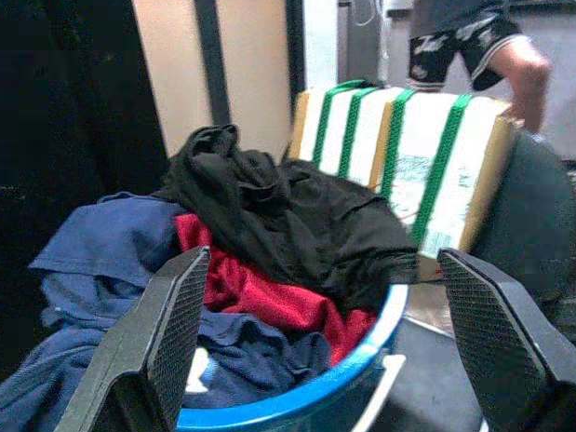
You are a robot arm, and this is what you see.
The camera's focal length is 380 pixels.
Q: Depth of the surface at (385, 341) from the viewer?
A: Approx. 26.3 cm.
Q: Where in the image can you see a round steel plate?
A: Round steel plate not found.
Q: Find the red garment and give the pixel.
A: (259, 293)
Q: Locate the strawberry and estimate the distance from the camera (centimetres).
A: Not in view.
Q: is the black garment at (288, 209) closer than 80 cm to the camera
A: Yes.
